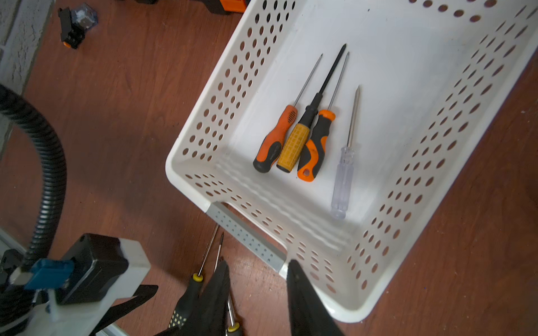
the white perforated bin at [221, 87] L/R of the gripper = Left
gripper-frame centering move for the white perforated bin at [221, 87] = Left: 3.8 cm, then up: 6.5 cm
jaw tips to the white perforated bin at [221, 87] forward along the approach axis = 15.4 cm
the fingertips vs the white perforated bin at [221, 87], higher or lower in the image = Lower
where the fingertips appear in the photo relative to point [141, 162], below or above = Below
